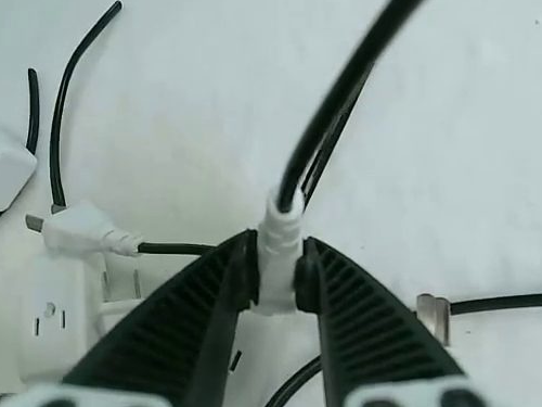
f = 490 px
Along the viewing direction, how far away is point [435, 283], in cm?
about 17.3 cm
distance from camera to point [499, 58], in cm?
about 19.1 cm
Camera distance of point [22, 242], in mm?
about 232 mm
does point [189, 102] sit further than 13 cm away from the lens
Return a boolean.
true
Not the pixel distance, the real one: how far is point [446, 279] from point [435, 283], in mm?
about 4 mm
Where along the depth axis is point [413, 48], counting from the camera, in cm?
about 20.3 cm
